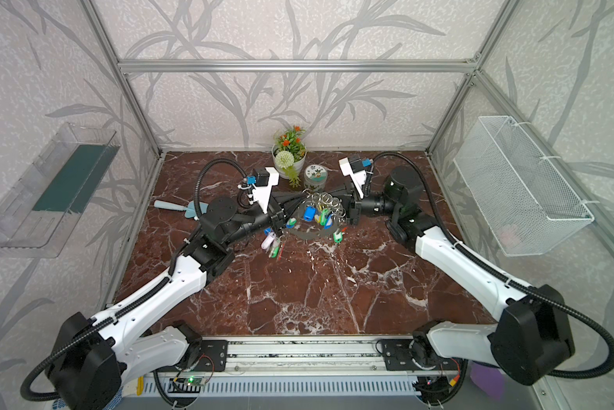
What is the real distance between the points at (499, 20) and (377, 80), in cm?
37.5
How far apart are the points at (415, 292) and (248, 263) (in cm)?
51.5
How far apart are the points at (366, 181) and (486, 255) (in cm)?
64.4
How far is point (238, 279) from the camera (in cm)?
88.9
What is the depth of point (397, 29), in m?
0.911
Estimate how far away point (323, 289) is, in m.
0.865
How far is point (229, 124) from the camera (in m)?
1.189
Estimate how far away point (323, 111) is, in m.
1.144
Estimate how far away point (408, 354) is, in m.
0.745
